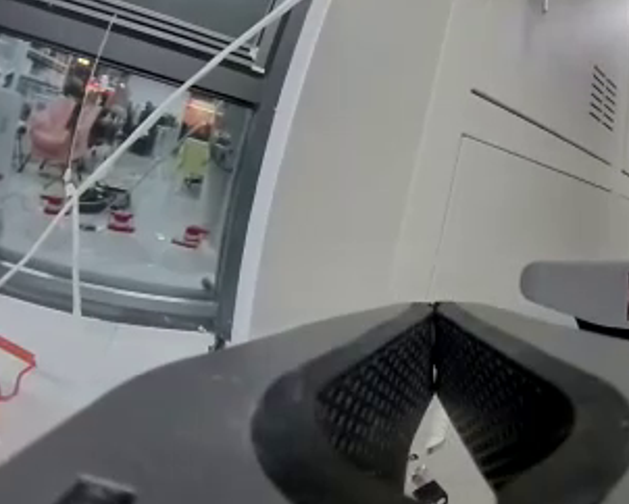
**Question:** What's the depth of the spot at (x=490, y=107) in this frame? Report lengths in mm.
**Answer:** The depth is 172 mm.

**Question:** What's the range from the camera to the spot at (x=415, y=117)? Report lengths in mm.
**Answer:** Maybe 175 mm.

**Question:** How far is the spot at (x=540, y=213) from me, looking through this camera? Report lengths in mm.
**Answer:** That's 218 mm.

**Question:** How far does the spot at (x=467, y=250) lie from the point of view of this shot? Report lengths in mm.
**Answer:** It's roughly 201 mm from the lens.

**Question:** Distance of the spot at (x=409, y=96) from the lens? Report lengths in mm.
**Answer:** 183 mm from the camera.

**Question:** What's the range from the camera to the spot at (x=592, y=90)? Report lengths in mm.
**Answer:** Depth: 203 mm.

